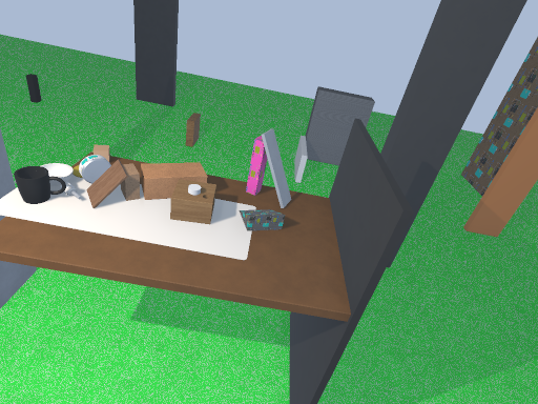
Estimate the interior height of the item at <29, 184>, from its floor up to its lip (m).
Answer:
0.070
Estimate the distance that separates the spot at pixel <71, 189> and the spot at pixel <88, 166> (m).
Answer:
0.083
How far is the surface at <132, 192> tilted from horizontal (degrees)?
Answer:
90
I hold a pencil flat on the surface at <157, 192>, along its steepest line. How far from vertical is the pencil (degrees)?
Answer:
0
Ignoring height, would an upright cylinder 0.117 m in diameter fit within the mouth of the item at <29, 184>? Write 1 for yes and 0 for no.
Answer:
0
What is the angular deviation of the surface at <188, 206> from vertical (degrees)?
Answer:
1
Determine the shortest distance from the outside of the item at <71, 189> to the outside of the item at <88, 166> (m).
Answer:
0.037
